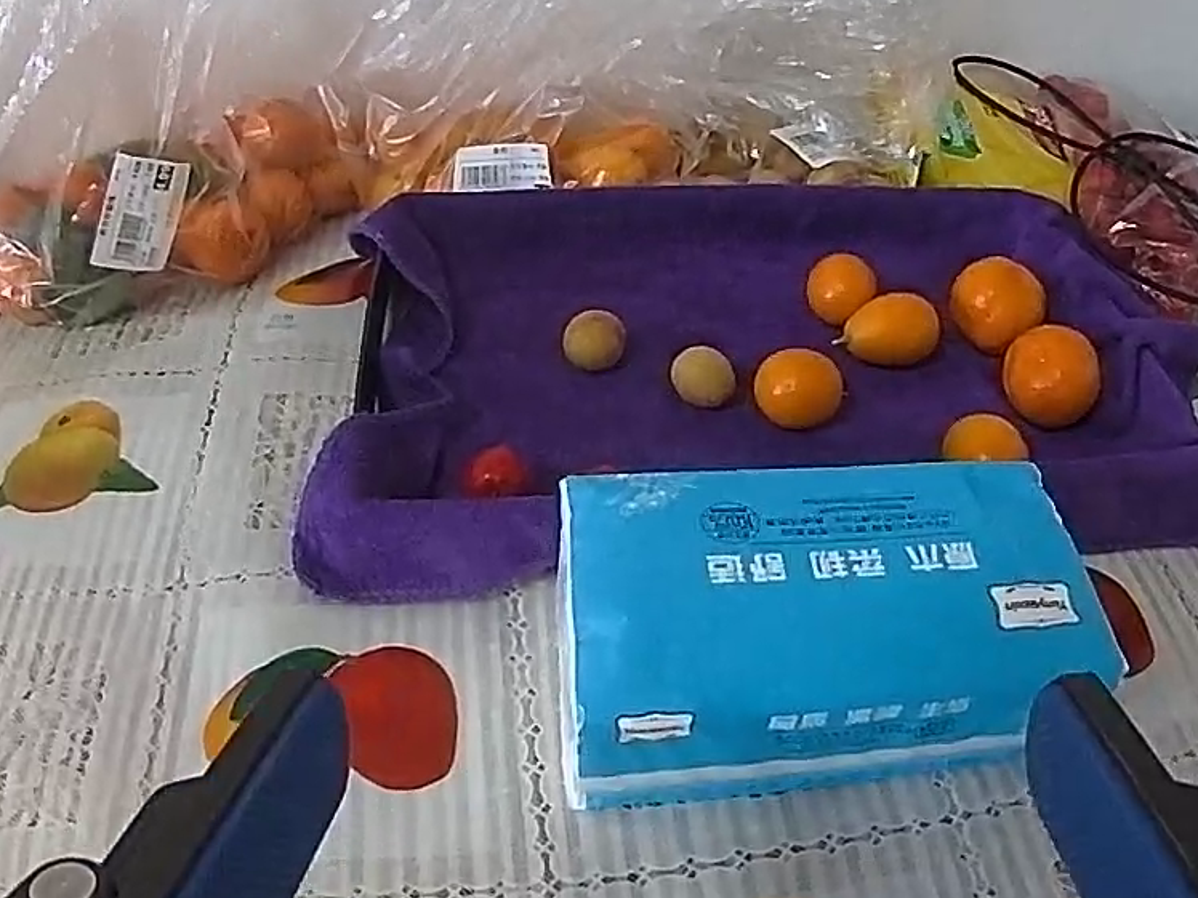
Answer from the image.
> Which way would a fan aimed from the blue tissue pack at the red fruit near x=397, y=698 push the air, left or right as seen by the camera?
left
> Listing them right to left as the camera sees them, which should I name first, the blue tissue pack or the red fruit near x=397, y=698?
the blue tissue pack
